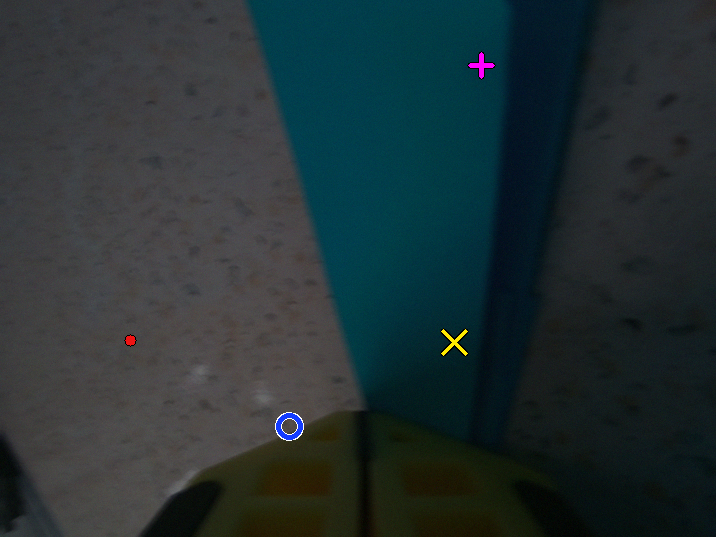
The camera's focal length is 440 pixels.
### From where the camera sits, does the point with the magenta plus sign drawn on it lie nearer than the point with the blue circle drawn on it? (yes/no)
Yes

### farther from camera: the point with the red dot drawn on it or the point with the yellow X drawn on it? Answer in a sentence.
Of the point with the red dot drawn on it and the point with the yellow X drawn on it, the one sitting further away is the point with the red dot drawn on it.

